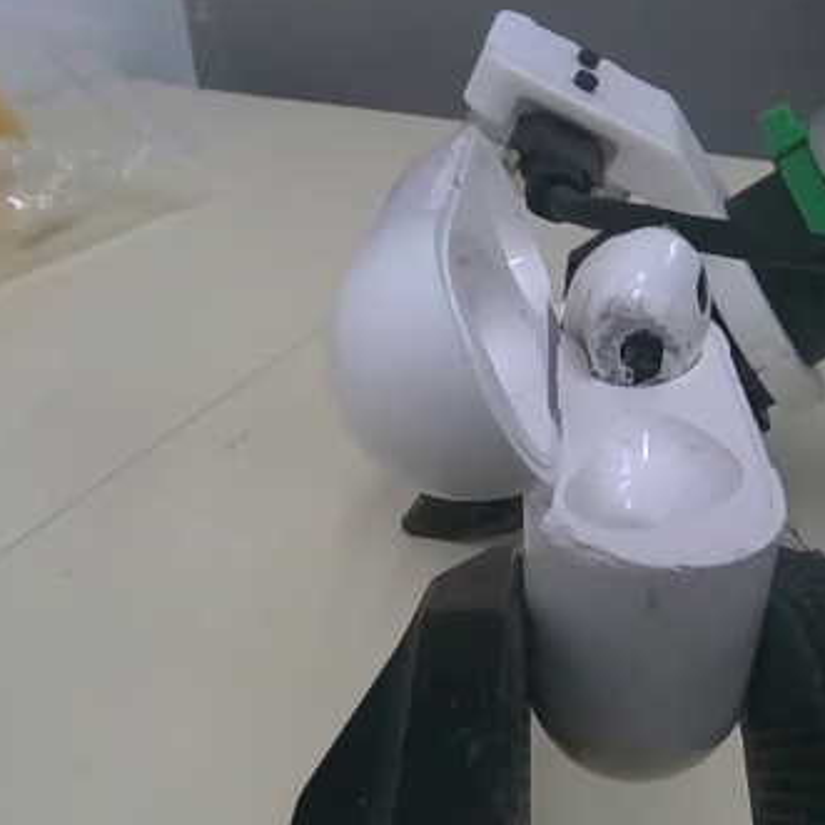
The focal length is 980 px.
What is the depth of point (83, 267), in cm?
43.7
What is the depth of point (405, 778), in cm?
6.4
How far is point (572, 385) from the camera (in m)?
0.088
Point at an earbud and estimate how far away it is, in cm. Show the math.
Position in the image: (636, 312)
Edges: (567, 306), (709, 306)
Size in pixels = 709 - 567 = 142 px
Real size ≈ 1.3 cm
Depth = focal length * real size / size in pixels = 980 * 1.3 / 142 = 9.0 cm
